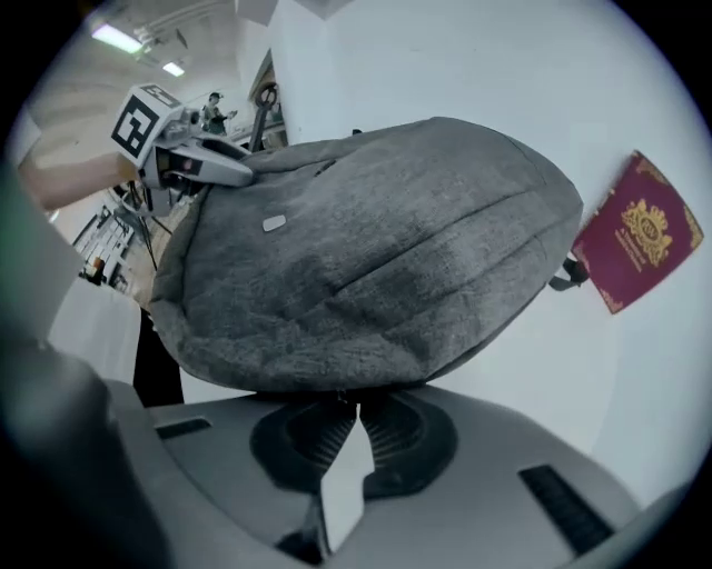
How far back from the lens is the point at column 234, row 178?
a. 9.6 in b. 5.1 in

b

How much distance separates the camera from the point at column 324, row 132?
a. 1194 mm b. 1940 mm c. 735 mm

c

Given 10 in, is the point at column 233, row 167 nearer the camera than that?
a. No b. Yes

b

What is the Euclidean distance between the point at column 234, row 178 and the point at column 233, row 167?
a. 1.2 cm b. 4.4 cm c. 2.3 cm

a

